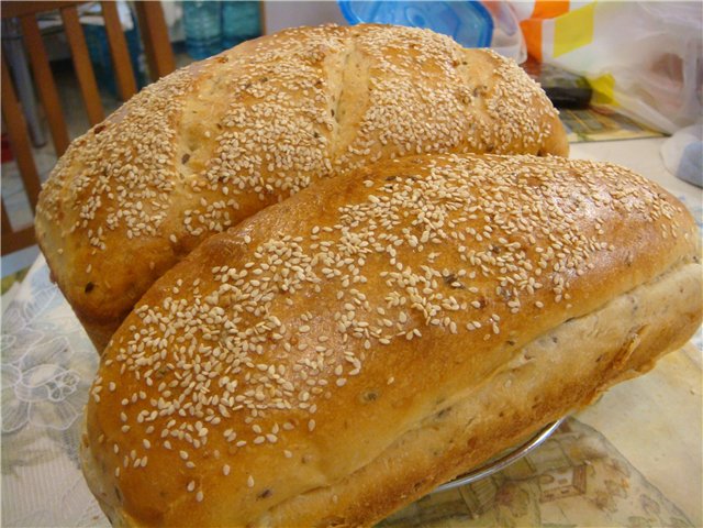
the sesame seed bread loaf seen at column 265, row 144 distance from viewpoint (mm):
466
